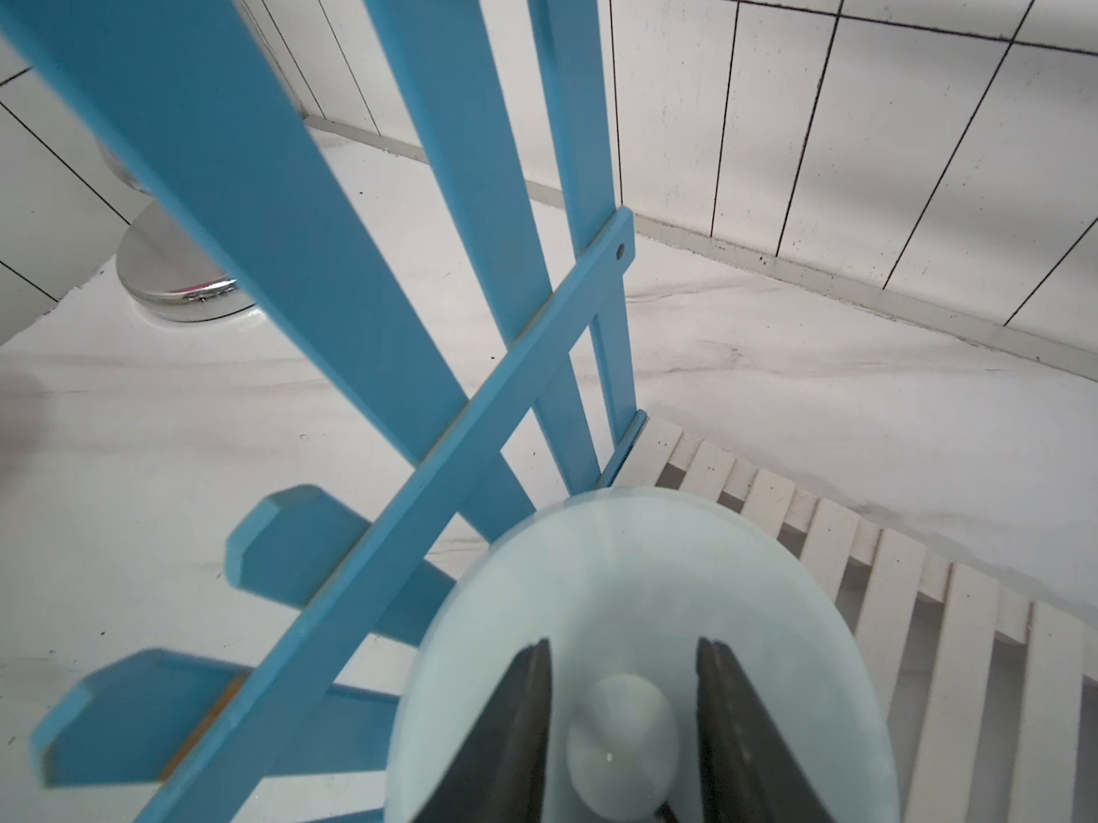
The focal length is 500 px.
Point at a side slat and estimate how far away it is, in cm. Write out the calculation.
Pixel: (950, 724)
Opposite edges: (929, 697), (982, 708)
Span in pixels = sqrt((982 - 929)^2 + (708 - 697)^2) = 54 px
Real span ≈ 2.1 cm
Depth = focal length * real span / span in pixels = 500 * 2.1 / 54 = 19.4 cm
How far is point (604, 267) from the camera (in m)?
0.16
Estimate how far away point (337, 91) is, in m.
0.47
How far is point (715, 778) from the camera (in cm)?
7.5
